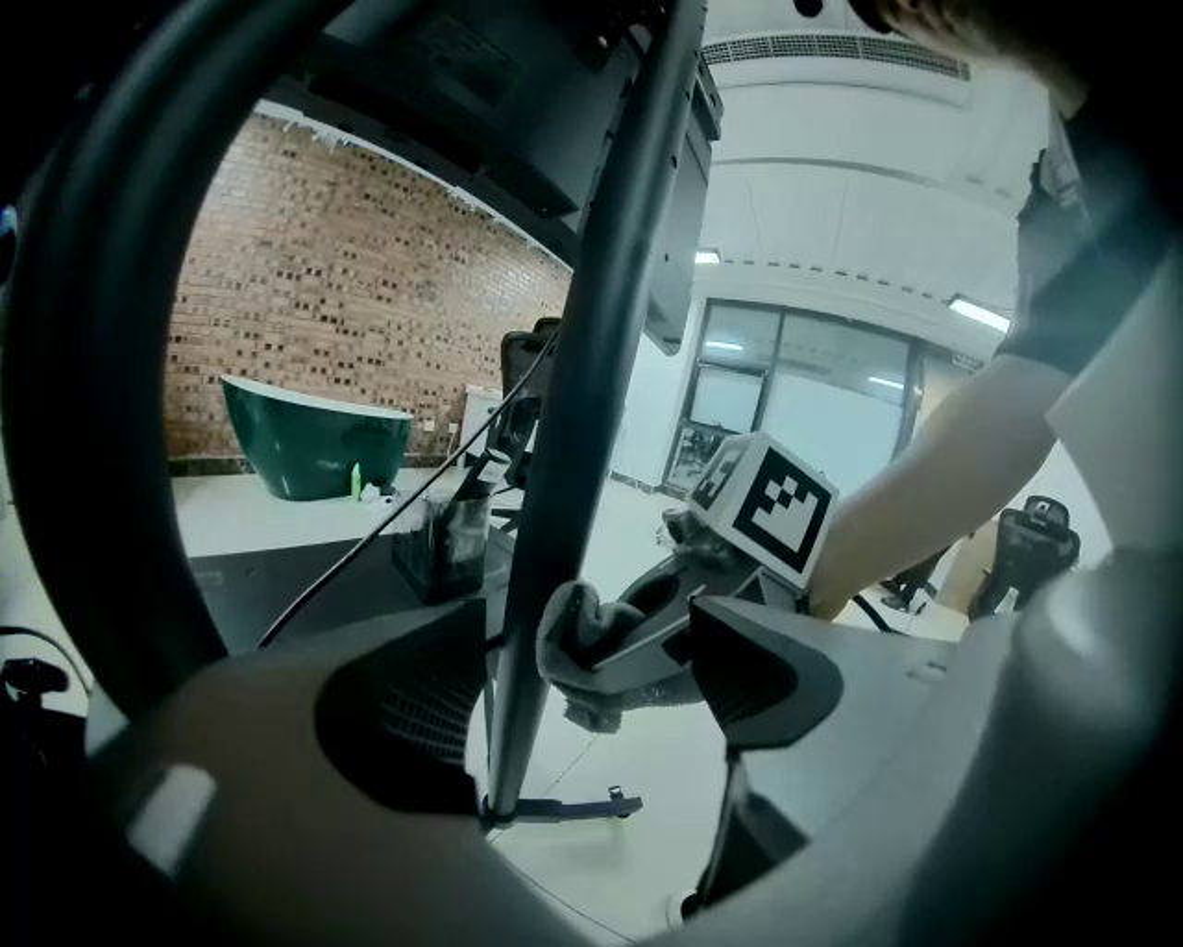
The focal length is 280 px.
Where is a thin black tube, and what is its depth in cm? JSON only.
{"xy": [610, 283], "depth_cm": 13.5}
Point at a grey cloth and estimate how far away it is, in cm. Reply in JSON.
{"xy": [581, 629], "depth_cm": 14.1}
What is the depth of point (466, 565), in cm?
26.1
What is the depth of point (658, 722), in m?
0.665
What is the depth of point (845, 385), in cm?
256.2
